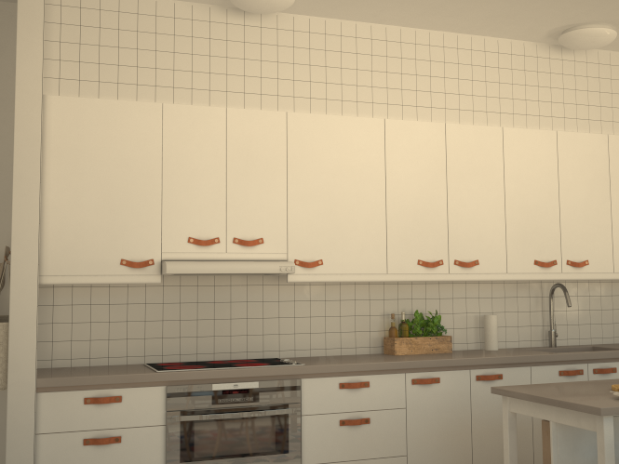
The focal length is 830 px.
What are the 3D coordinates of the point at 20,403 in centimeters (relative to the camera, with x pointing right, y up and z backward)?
(-131, -78, -385)

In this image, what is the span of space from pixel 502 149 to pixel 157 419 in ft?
8.53

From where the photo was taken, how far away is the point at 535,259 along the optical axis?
5.09 metres

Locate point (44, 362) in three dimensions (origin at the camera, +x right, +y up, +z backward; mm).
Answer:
(-1399, -688, -4470)

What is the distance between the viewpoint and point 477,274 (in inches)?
195

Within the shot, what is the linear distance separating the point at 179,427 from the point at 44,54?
200 centimetres

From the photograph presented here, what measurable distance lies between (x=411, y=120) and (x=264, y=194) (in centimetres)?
103

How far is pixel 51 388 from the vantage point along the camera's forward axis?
3.95 metres

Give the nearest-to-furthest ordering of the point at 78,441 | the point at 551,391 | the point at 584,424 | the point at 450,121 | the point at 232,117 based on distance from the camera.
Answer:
the point at 584,424, the point at 551,391, the point at 78,441, the point at 232,117, the point at 450,121

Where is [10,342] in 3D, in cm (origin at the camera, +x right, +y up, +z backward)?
(-136, -50, -385)

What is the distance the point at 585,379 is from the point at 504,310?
0.72m

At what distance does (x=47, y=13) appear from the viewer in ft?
14.1

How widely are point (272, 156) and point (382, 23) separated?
107 cm

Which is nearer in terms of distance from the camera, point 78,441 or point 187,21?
point 78,441

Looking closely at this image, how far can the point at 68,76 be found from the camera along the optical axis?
4.29m

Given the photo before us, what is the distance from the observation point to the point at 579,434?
3.44 m

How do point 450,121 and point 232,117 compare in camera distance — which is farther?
point 450,121

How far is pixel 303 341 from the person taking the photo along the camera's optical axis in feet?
16.1

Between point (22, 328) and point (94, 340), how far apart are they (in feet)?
2.34

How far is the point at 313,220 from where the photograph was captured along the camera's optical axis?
4.64 metres

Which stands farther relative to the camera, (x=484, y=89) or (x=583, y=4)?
(x=484, y=89)

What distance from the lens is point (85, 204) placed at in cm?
427

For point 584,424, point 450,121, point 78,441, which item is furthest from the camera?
point 450,121
